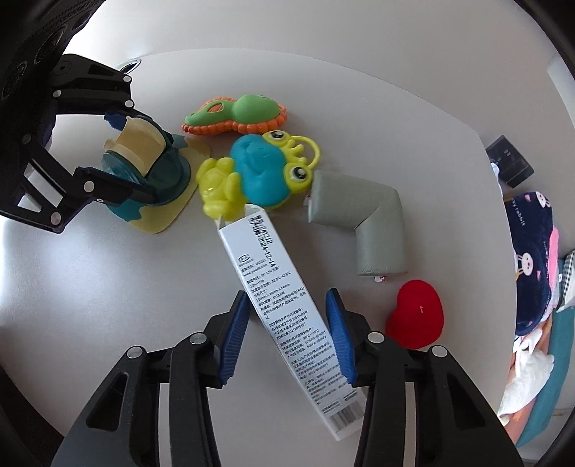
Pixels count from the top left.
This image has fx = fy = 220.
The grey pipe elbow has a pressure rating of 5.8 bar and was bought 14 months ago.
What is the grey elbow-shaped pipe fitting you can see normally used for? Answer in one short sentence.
It is used to join two pipes at an angle.

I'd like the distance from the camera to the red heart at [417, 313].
4.7 inches

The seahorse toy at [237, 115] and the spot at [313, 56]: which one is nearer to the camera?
the seahorse toy at [237, 115]

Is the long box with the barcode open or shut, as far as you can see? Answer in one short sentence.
The box looks shut.

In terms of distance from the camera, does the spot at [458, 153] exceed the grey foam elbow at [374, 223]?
yes

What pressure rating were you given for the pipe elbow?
5.8 bar

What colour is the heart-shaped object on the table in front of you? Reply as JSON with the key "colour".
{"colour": "red"}

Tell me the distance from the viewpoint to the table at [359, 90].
8.1 inches

